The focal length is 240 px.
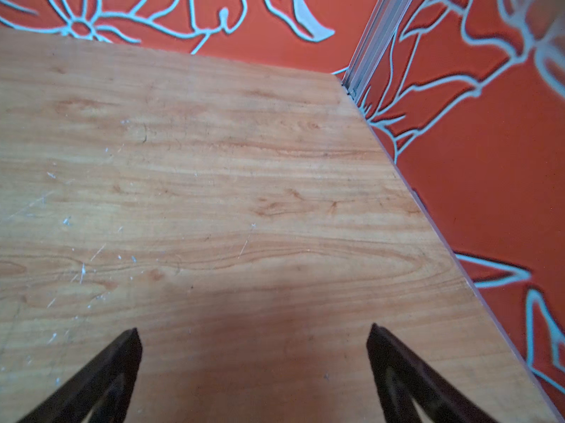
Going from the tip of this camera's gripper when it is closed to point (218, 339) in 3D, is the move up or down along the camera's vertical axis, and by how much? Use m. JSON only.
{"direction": "down", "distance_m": 0.032}

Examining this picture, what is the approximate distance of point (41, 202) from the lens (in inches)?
6.91

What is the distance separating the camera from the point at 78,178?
0.647 feet

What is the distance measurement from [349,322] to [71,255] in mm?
218

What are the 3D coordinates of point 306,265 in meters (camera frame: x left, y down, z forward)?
(-0.019, 0.044, 0.212)

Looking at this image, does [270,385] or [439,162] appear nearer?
[270,385]

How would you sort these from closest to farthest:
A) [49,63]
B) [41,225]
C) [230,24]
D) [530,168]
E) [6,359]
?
1. [6,359]
2. [41,225]
3. [530,168]
4. [49,63]
5. [230,24]

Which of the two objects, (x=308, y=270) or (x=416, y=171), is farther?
(x=416, y=171)

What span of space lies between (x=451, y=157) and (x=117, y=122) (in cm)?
40.4

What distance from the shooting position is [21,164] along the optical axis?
188mm

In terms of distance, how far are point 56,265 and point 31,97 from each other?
220 mm

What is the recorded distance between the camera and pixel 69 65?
292 millimetres

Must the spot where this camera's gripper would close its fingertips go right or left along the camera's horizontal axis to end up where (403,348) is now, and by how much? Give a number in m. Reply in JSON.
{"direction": "right", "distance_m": 0.050}

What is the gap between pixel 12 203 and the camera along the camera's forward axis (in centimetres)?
16.8

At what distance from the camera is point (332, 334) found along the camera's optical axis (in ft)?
0.60

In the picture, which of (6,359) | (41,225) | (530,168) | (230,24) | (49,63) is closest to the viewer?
(6,359)

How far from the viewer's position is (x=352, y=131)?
1.215ft

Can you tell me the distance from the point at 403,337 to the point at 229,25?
18.40 inches

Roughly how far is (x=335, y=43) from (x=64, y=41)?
0.46 metres

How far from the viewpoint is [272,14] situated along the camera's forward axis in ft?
1.29

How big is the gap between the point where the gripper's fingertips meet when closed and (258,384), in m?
0.08

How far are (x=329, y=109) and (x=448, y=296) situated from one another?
28.4cm

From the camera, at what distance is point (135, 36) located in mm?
366

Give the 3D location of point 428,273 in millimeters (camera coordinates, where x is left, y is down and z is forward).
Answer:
(-141, 57, 254)

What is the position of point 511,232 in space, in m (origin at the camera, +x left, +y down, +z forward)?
(-0.228, 0.020, 0.269)

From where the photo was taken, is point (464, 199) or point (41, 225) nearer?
point (41, 225)

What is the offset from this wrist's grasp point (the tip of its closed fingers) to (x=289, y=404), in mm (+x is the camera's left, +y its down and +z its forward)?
(-14, 64, 57)
